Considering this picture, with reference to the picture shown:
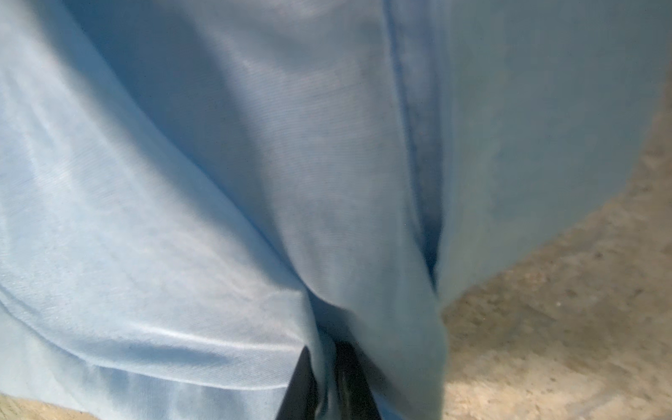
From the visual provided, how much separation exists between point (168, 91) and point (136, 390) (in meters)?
0.107

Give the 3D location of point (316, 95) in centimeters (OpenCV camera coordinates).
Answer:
(-0.4, -2.4, 6.2)

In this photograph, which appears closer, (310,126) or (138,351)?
(310,126)

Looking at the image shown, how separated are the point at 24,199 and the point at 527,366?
0.154 m

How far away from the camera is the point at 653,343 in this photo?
0.072 metres

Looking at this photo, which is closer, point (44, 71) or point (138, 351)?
point (44, 71)

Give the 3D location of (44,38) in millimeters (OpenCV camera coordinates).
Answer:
(-63, -34, 57)

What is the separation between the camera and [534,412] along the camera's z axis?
0.088m

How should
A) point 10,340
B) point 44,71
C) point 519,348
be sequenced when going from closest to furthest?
point 44,71 < point 519,348 < point 10,340

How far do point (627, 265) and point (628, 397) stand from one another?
0.124 feet

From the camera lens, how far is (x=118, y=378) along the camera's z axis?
10.7cm

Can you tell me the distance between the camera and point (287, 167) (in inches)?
2.70

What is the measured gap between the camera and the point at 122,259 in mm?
82

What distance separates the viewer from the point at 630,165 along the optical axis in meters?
0.060

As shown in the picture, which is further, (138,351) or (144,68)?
(138,351)

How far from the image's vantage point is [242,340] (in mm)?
92

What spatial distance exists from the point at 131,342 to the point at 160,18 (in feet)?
0.319

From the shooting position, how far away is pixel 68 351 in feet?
0.350

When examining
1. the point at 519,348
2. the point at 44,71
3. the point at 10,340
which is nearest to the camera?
the point at 44,71

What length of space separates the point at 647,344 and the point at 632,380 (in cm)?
1.1

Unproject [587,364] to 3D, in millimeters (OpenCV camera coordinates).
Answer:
(65, 37, 78)

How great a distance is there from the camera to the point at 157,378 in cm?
10.5

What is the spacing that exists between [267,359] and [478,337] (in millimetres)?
64
